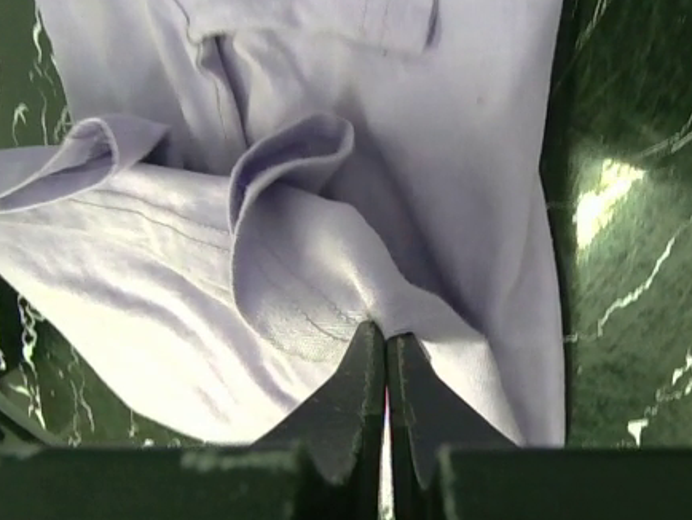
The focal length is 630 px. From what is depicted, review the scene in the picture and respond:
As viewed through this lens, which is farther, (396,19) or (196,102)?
(196,102)

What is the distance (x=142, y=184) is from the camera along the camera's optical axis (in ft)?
0.75

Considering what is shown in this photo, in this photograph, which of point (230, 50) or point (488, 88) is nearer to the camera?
point (488, 88)

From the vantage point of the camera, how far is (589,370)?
0.726 feet

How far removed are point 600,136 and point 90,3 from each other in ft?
0.67

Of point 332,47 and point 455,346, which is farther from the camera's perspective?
point 332,47

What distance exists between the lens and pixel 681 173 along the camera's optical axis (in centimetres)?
17.5

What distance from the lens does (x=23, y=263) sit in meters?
0.27

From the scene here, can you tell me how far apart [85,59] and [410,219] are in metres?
0.16

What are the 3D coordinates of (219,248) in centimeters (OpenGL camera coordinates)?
(-4.6, 0.4, -23.3)

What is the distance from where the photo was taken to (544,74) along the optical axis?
176 mm

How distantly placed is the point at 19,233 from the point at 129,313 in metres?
0.05

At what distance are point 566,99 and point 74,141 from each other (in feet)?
0.55

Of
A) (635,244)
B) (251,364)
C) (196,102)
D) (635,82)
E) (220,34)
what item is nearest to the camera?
(635,82)

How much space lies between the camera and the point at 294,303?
0.586 ft

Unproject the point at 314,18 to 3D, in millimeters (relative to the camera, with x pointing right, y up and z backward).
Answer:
(-10, 78, -201)

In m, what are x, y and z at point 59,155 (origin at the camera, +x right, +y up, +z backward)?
(-0.100, 0.037, -0.226)

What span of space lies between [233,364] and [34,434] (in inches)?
12.21

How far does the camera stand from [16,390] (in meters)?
0.48

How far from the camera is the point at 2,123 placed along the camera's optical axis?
33.1 centimetres

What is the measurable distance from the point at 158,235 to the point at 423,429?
18.4 cm

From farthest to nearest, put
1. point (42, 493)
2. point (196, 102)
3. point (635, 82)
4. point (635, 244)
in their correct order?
point (196, 102) > point (635, 244) > point (635, 82) > point (42, 493)

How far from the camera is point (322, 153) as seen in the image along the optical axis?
20.2cm
